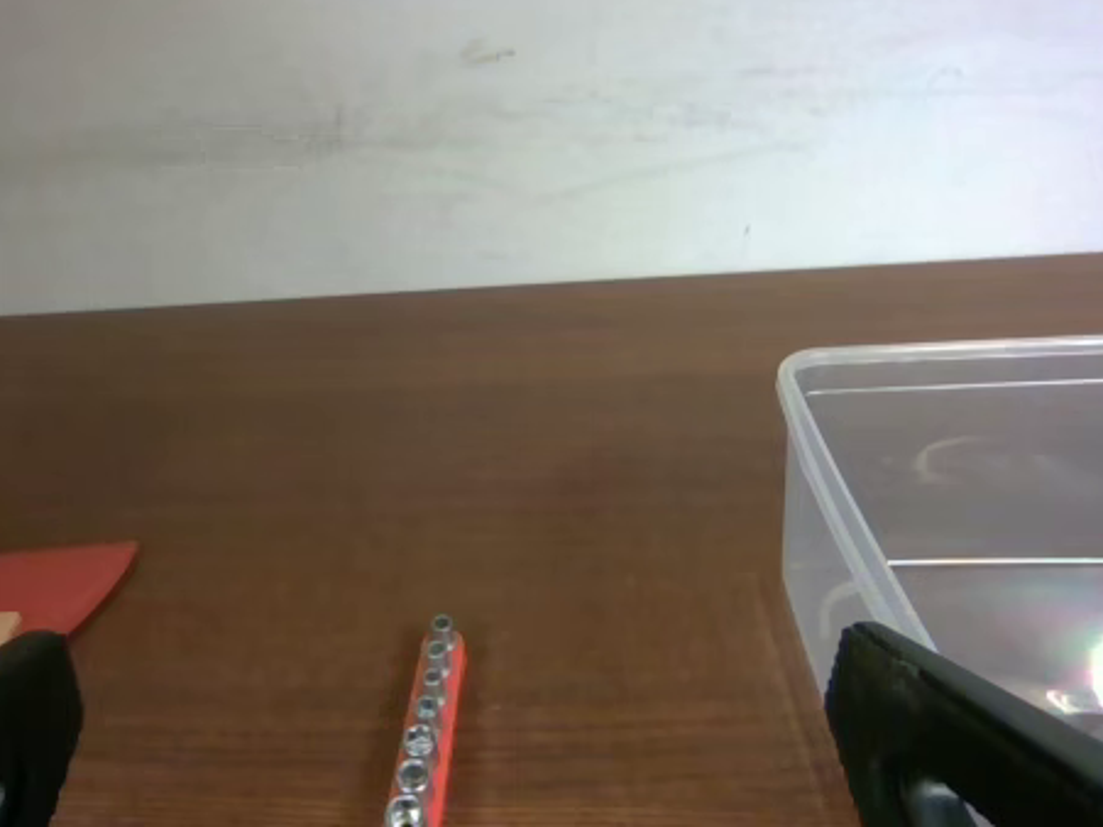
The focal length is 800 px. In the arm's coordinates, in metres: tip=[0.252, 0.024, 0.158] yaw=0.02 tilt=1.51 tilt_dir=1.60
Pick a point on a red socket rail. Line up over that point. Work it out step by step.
Red socket rail: pixel (426, 730)
Going straight down, the gripper lands: below the image
Gap right in the image: about -0.024 m
Gap up in the image: about 0.105 m
Image right, in the arm's axes = (cos(yaw), sin(yaw)) = (cos(0.02), sin(0.02)) = (1.000, 0.020)
Image up, in the arm's axes = (-sin(yaw), cos(yaw)) = (-0.020, 1.000)
Move = gap right * image right + gap up * image up = -0.024 * (1.000, 0.020) + 0.105 * (-0.020, 1.000) = (-0.026, 0.105) m
Target = tip + move = (0.252, 0.024) + (-0.026, 0.105) = (0.226, 0.129) m
Length of the move = sqrt((-0.026)^2 + 0.105^2) = 0.108 m
Lined up before the move (within 0.02 m)? 0.108 >= 0.02, so no
